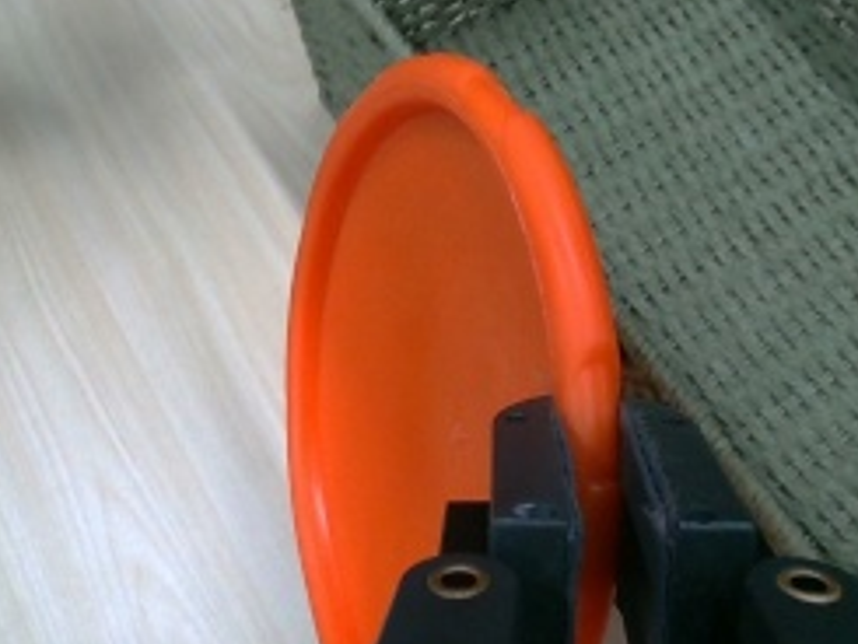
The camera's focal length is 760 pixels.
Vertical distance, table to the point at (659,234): 0 inches
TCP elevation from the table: 8 inches
